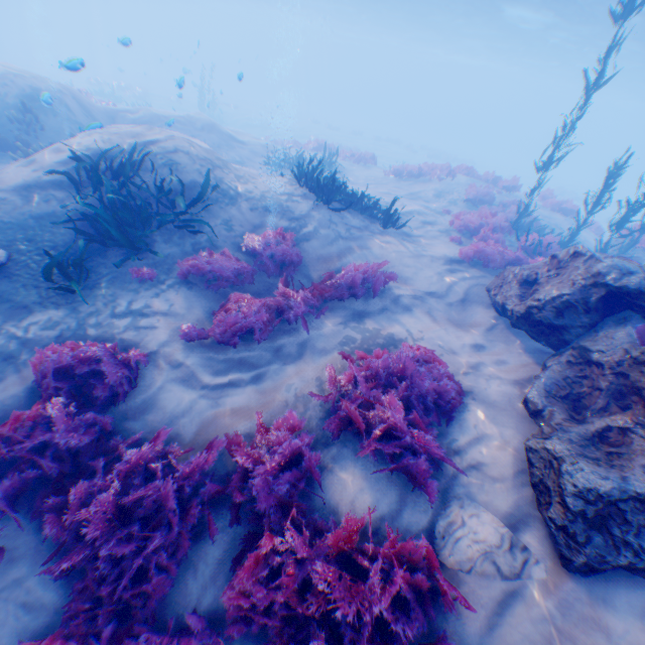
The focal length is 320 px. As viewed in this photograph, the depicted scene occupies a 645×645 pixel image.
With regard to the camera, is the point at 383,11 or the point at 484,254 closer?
the point at 484,254

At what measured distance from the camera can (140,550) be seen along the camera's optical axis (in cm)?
352

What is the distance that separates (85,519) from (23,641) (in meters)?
1.13

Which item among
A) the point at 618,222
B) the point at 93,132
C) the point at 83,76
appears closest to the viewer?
the point at 93,132

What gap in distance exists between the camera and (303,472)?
13.4ft

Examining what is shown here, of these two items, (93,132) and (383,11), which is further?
(383,11)

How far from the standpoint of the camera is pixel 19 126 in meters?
11.1

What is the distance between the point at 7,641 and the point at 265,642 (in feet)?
8.82

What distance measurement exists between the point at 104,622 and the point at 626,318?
756cm

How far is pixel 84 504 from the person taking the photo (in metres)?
3.60

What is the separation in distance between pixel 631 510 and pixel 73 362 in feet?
21.6

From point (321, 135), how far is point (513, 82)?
6156cm

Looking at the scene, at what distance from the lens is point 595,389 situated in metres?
4.50

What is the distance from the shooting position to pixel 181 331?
17.6 feet

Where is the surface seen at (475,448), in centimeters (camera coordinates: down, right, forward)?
(169, 204, 430)

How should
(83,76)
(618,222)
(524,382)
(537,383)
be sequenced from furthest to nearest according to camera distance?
(83,76) → (618,222) → (524,382) → (537,383)

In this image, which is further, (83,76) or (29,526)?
(83,76)

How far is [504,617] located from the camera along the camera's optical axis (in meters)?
3.04

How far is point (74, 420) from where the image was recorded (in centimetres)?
395

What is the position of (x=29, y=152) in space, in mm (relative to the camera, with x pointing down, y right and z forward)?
(-5167, -8908, 9812)

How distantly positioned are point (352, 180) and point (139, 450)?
56.1 feet

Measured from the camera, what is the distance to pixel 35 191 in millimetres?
6566

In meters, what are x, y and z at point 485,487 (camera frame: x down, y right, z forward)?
(2.00, 1.98, 3.92)
